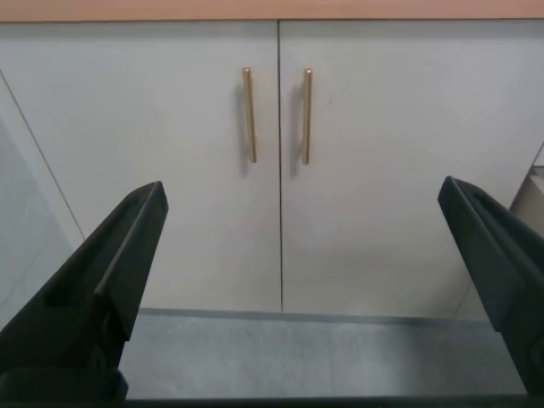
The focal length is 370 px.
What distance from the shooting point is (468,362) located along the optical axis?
87.4cm

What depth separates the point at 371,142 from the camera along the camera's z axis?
0.568 meters

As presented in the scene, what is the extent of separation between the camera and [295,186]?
24.89 inches

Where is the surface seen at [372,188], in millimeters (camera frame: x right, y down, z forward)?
(172, -25, 625)

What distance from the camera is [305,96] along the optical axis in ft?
1.643

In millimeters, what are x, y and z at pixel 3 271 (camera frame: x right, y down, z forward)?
(-438, 110, 597)

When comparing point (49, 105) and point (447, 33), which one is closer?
point (447, 33)

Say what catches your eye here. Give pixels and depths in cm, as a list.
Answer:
- cabinet doors (278, 113): 54.9 cm

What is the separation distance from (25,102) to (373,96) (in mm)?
525

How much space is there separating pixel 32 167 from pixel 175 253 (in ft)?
0.983

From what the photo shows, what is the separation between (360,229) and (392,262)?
0.395ft

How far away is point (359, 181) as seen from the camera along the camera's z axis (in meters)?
0.618

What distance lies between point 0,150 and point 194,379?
63.3cm

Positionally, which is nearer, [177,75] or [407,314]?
[177,75]

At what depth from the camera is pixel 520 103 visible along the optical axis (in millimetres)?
513

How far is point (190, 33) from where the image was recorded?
48.3 cm

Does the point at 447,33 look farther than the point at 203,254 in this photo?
No

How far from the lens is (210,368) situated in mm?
889
